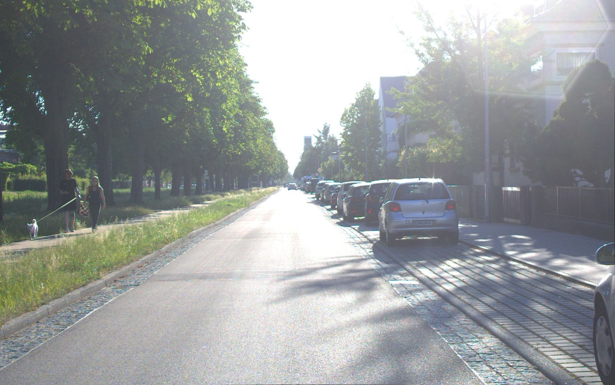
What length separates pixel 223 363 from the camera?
904cm

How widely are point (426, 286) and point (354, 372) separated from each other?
792 cm

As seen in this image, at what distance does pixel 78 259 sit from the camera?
18846mm

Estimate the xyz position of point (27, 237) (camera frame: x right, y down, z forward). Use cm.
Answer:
(-700, 122, 2765)

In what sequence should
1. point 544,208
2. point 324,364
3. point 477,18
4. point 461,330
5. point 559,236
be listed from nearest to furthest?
point 324,364
point 461,330
point 559,236
point 544,208
point 477,18

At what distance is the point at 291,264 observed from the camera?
20.4 m

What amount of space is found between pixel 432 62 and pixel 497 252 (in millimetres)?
21227

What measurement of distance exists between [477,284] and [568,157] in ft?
41.6

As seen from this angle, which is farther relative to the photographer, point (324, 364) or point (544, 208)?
point (544, 208)

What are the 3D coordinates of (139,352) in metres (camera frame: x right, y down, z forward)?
(-1.45, 1.42, 9.62)

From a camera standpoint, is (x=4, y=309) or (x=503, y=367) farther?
(x=4, y=309)

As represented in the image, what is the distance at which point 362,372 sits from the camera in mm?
8496

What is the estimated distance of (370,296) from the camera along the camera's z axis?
14.4 m

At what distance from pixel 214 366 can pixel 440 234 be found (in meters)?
16.6

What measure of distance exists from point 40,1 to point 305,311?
1073 cm

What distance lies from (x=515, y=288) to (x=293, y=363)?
6885mm

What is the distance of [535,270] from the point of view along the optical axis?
17.9m

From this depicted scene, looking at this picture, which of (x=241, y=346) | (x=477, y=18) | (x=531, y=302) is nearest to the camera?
(x=241, y=346)

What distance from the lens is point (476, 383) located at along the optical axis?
321 inches

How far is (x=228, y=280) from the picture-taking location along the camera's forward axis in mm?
17232

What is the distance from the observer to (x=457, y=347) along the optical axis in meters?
9.90

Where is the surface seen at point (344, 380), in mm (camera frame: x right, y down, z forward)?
(291, 1430, 8243)
